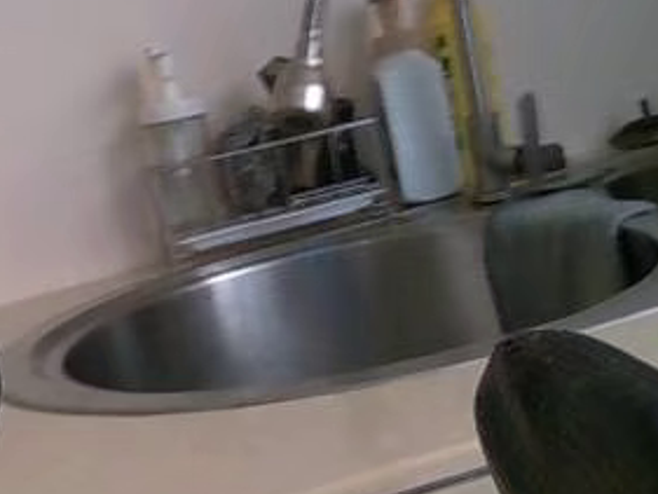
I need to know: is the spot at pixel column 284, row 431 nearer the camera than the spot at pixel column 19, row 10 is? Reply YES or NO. YES
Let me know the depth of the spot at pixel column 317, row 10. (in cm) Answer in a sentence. Seen from the camera, the spot at pixel column 317, row 10 lies at a depth of 65.7 cm.
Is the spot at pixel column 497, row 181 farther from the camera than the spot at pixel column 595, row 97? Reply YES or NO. NO
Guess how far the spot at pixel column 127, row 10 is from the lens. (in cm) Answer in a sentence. The camera sees the spot at pixel column 127, row 10 at a depth of 83.3 cm.
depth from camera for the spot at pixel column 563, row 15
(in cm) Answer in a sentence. Relative to the camera, the spot at pixel column 563, row 15 sits at a depth of 95.0 cm.
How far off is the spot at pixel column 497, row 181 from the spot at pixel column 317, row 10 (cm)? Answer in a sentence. The direct distance between the spot at pixel column 317, row 10 and the spot at pixel column 497, row 181 works out to 24.0 cm.
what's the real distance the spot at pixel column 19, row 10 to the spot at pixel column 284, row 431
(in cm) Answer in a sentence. Between the spot at pixel column 19, row 10 and the spot at pixel column 284, row 431, the distance is 58.7 cm.
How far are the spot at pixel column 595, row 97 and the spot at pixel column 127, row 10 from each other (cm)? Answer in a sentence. Going straight from the spot at pixel column 595, row 97 to the spot at pixel column 127, row 10 covers 45.6 cm.
